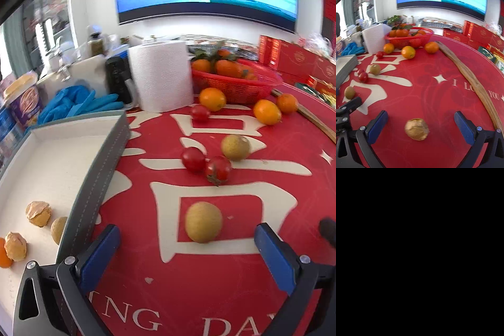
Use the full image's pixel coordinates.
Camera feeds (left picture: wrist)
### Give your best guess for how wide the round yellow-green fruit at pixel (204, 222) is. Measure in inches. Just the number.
1.0

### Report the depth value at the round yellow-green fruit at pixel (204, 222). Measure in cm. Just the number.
9.6

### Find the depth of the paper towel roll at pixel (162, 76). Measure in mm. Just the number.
172

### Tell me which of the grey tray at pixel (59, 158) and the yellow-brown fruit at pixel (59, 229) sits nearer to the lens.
yellow-brown fruit

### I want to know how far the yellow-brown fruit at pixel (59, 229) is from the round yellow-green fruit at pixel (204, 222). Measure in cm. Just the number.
10.8

